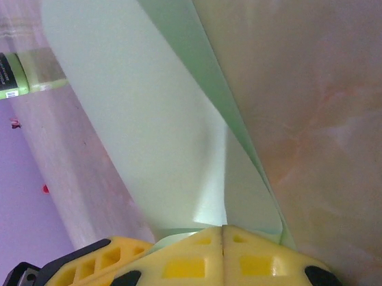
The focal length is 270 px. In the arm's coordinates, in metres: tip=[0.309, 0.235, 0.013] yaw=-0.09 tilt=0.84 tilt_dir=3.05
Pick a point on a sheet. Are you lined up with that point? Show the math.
Sheet: at (127, 107)
Where the gripper would land if lowered vertically: (227, 235)
Gap right in the image ≈ -0.055 m
Gap up in the image ≈ 0.036 m
Image right, in the arm's axes = (cos(yaw), sin(yaw)) = (cos(-0.09), sin(-0.09)) = (0.996, -0.090)
Image up, in the arm's axes = (-sin(yaw), cos(yaw)) = (0.090, 0.996)
Move = gap right × image right + gap up × image up = -0.055 × (0.996, -0.090) + 0.036 × (0.090, 0.996) = (-0.052, 0.041) m
Goal = tip + move = (0.309, 0.235) + (-0.052, 0.041) = (0.257, 0.276) m
Distance to move = √((-0.052)² + 0.041²) = 0.066 m
Lined up (within 0.02 m)? 0.066 ≥ 0.02, so no
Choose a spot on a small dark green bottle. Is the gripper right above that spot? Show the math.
Small dark green bottle: at (10, 72)
Where the gripper would land if lowered vertically: (227, 235)
Gap right in the image ≈ -0.320 m
Gap up in the image ≈ 0.020 m
Image right, in the arm's axes = (cos(yaw), sin(yaw)) = (cos(-0.09), sin(-0.09)) = (0.996, -0.090)
Image up, in the arm's axes = (-sin(yaw), cos(yaw)) = (0.090, 0.996)
Move = gap right × image right + gap up × image up = -0.320 × (0.996, -0.090) + 0.020 × (0.090, 0.996) = (-0.317, 0.049) m
Goal = tip + move = (0.309, 0.235) + (-0.317, 0.049) = (-0.008, 0.284) m
Distance to move = √((-0.317)² + 0.049²) = 0.321 m
Lined up (within 0.02 m)? 0.321 ≥ 0.02, so no
